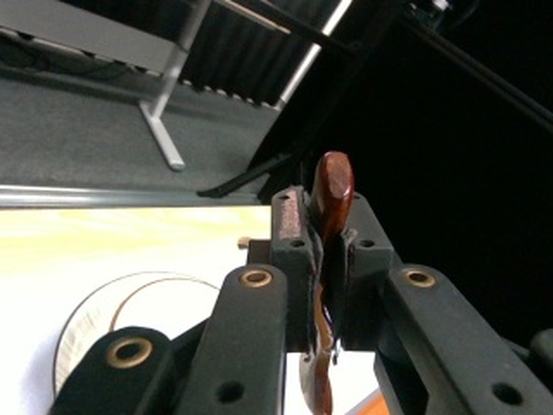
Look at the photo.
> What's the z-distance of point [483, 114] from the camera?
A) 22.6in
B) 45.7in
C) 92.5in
B
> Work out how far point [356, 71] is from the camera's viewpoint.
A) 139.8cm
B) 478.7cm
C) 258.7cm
A
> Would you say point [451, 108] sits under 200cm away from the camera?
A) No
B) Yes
B
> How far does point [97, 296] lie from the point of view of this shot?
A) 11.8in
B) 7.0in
A
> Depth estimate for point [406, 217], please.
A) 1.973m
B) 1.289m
B
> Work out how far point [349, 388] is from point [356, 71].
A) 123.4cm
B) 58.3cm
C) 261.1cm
A
